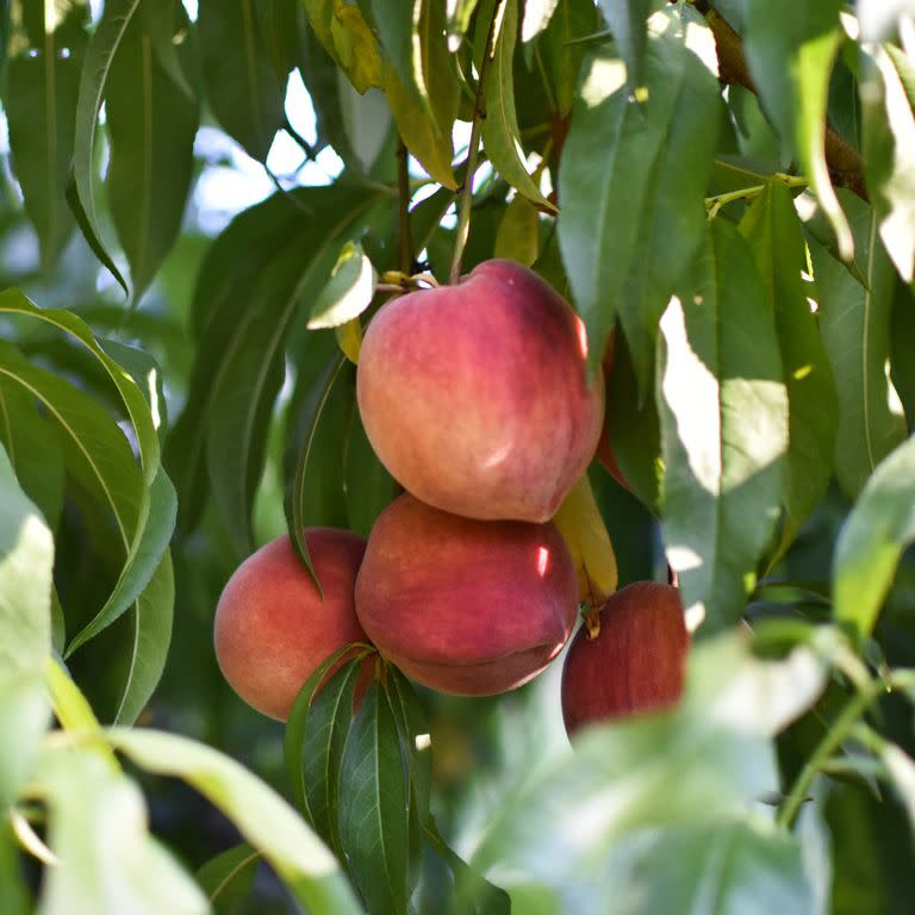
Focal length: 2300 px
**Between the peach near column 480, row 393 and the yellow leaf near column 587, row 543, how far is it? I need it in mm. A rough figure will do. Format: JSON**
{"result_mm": 122}

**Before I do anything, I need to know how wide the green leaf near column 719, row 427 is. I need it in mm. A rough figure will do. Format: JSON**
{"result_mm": 33}

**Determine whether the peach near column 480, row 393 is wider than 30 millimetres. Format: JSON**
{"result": true}

